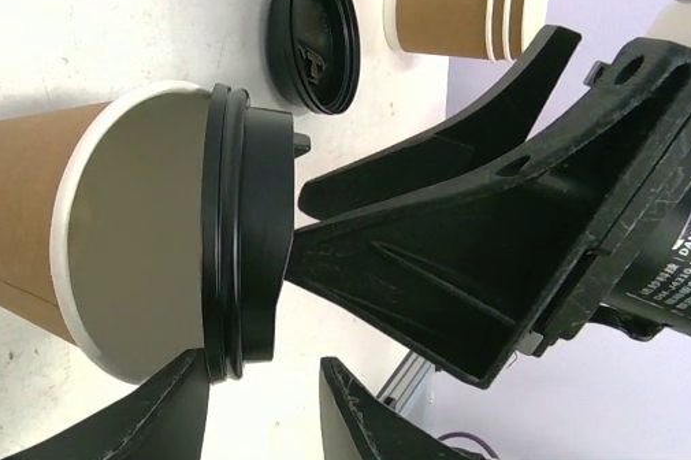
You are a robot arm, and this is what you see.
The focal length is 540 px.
Prompt: In 'from the camera, the black lid seen at (251, 143) is on the ___ of the kraft cup seen at (62, 214)', which option is incorrect, right or left?
Response: left

Prompt: Hauling the black lid seen at (251, 143) over to the kraft cup seen at (62, 214), which side of the black lid seen at (251, 143) is the leading side, left or right?
Response: left

